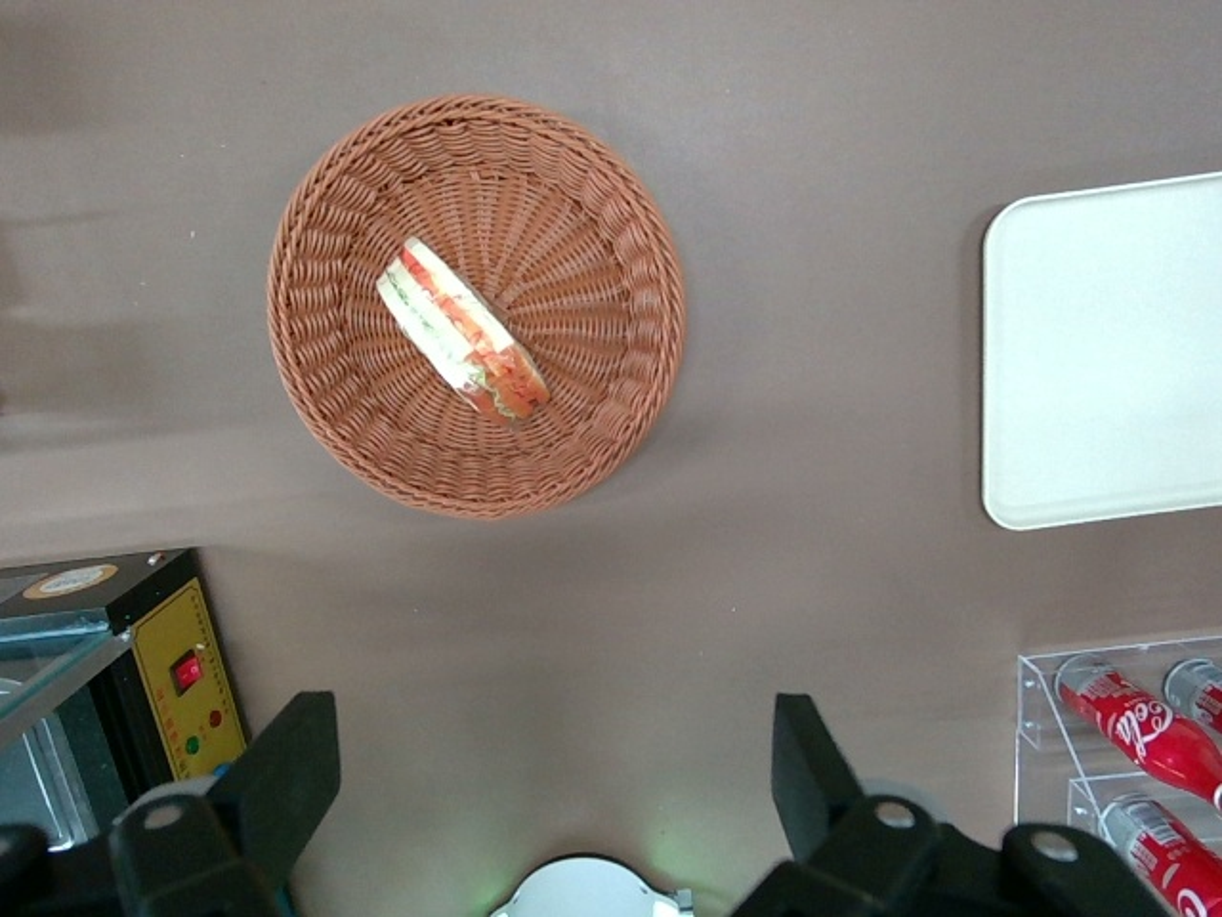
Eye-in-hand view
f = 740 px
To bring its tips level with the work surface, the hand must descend 0.442m.
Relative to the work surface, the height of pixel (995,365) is 0.000m.
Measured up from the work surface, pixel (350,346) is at 0.015m.
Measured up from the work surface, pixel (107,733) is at 0.136m.
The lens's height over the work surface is 0.586m.
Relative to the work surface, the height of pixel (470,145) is 0.024m.
